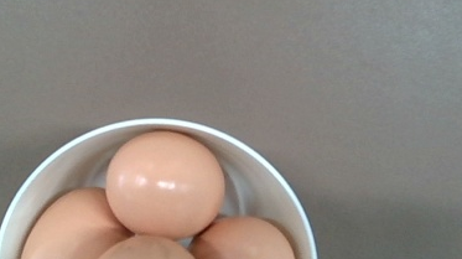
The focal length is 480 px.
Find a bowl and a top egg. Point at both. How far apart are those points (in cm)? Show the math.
Bowl: pixel (258, 192), depth ~ 18.8 cm
Top egg: pixel (165, 177), depth ~ 16.4 cm
Difference across the image ~ 3.7 cm
Depth difference = 18.8 - 16.4 = 2.4 cm
Distance = sqrt(difference across the image**2 + depth difference**2) = sqrt(3.7**2 + 2.4**2) = 4.4 cm
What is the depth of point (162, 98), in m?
0.21
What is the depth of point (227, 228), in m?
0.18
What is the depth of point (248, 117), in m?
0.21
